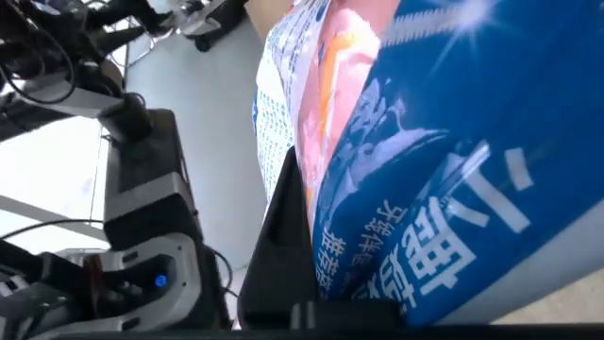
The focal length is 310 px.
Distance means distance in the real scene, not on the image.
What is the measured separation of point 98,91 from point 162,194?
0.745 ft

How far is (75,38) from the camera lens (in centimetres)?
51.0

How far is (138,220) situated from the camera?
524 mm

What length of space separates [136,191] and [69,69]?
0.750 ft

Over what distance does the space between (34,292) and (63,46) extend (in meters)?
0.377

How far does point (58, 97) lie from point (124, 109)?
0.329 feet

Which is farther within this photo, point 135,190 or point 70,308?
point 135,190

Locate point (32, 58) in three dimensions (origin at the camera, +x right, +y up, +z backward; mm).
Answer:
(-422, 176, -487)

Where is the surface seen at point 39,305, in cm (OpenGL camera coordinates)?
(-33.3, -17.4, -39.4)

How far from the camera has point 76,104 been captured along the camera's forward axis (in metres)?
0.536

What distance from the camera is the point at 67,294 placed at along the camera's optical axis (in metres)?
0.400

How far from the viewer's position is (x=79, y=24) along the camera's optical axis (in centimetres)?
51.7

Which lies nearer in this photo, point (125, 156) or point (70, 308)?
point (70, 308)

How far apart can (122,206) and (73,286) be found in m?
0.156

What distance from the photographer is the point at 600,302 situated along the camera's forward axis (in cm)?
29.5

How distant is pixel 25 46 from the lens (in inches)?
18.81

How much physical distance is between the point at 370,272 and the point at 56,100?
0.622 m

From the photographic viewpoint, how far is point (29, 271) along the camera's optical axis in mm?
361

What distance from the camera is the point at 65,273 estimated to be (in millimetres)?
396

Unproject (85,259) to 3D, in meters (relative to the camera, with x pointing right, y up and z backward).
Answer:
(-0.309, -0.130, -0.445)
